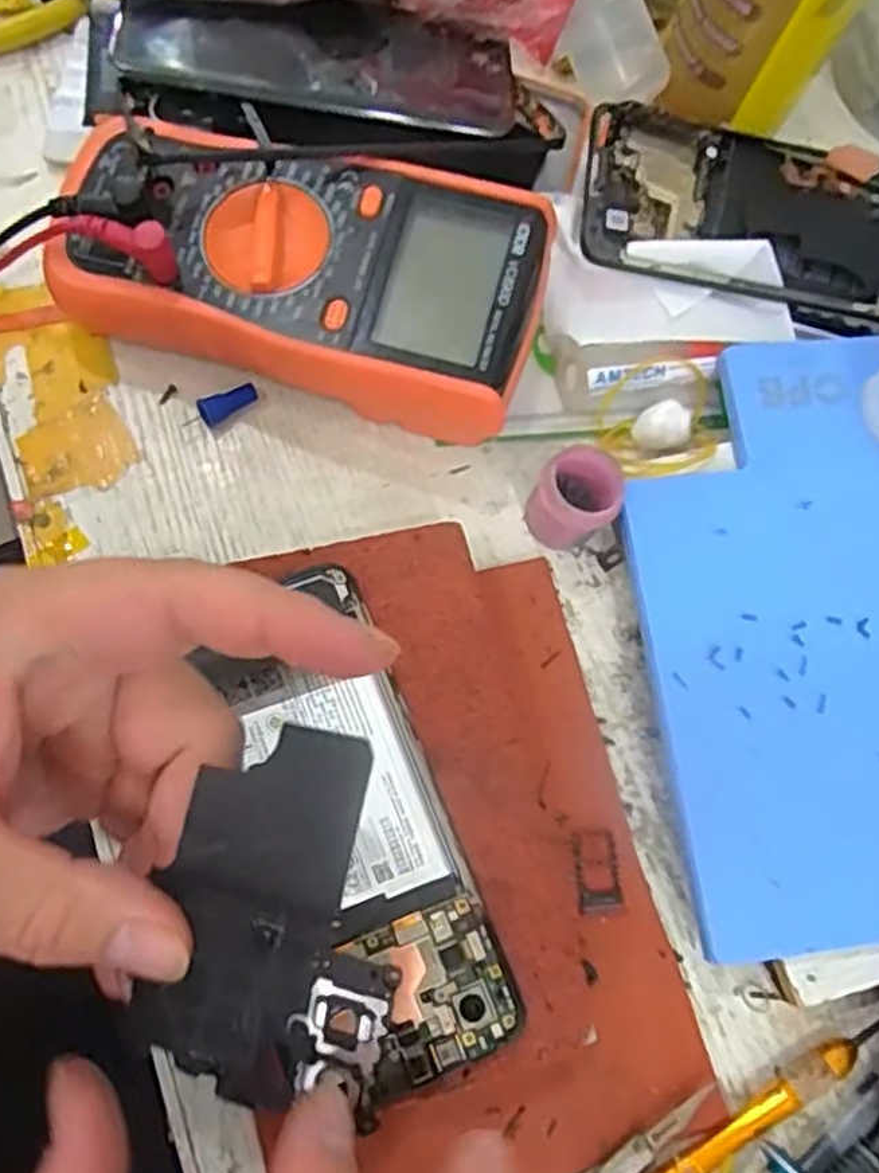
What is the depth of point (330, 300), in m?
0.30
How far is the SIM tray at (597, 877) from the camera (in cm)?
30.5
